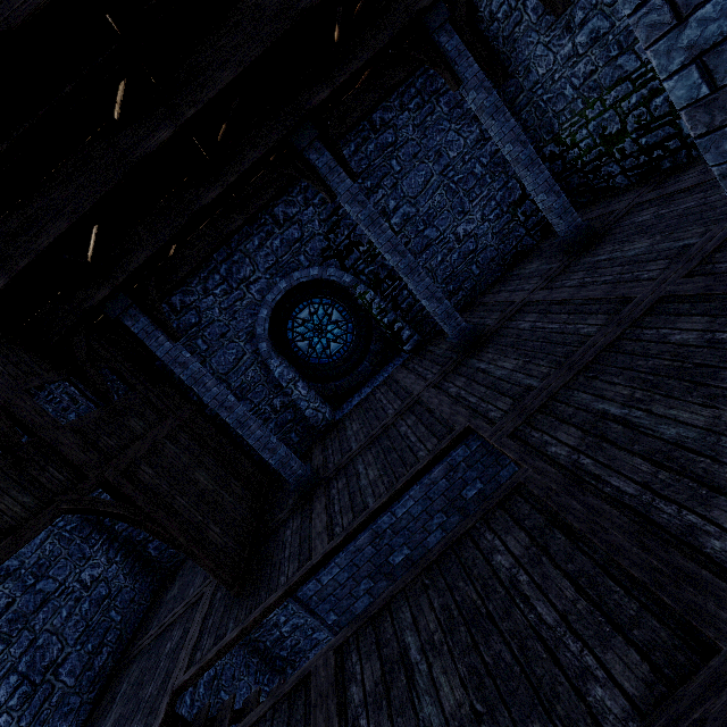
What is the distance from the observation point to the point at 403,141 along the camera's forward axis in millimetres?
9641

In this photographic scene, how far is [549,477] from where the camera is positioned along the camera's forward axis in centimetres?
365

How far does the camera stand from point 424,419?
6.71m

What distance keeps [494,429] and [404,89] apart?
9257 mm

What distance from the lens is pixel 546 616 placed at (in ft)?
8.91

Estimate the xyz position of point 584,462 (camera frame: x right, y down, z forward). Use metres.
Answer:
(2.15, 0.97, 3.54)

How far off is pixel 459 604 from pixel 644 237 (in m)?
6.53

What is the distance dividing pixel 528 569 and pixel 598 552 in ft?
1.89

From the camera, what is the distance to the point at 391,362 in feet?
36.8

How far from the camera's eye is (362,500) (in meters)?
5.99

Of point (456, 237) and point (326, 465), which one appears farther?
point (456, 237)

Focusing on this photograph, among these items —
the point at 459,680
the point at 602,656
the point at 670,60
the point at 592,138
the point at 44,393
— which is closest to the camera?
the point at 670,60

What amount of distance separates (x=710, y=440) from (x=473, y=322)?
6.31 meters

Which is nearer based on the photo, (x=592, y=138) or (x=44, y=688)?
(x=44, y=688)

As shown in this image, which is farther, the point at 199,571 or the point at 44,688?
the point at 199,571

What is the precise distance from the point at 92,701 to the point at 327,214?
11712 millimetres

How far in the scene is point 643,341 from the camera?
4.28 m

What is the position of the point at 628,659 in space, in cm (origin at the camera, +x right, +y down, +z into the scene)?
(161, 180, 221)

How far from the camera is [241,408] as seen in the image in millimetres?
7438

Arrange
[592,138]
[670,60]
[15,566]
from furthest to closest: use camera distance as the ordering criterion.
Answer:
[592,138] → [15,566] → [670,60]

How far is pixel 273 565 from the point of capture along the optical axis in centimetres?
643

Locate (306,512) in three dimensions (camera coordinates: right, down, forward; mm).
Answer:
(-1131, 2946, 7168)

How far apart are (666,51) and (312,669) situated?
5.44 metres
